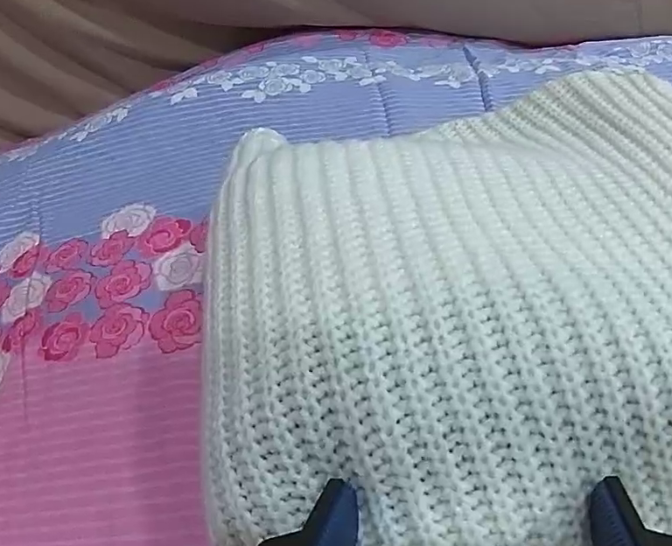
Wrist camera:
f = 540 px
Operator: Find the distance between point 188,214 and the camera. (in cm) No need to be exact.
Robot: About 31 cm
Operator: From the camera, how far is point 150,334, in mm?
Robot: About 242 mm
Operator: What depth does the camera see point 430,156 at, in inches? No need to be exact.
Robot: About 8 in
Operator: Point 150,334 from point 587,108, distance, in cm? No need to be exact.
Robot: About 22 cm
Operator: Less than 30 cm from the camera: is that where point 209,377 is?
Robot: Yes
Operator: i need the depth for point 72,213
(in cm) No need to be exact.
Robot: About 34 cm
